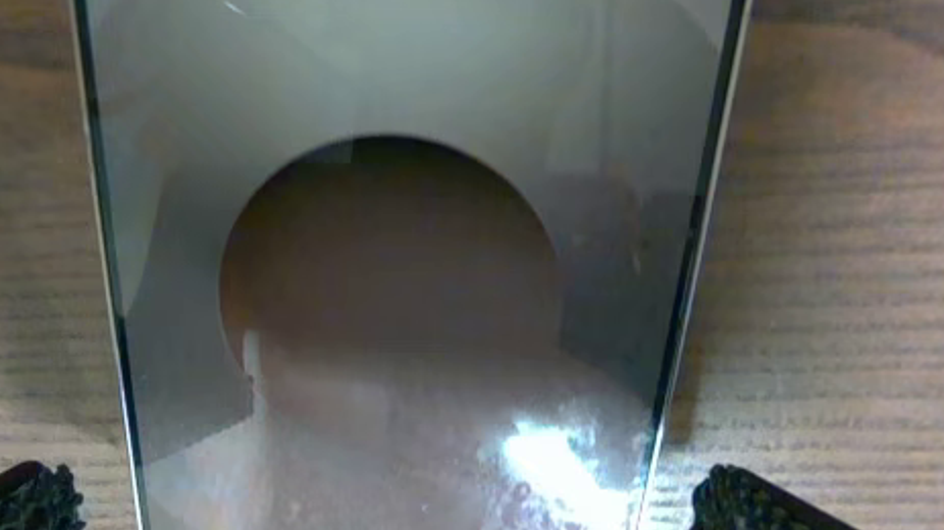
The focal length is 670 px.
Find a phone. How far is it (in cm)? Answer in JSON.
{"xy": [408, 84], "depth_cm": 8.5}
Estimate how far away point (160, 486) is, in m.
0.109
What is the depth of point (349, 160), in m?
0.088
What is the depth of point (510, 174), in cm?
8.8
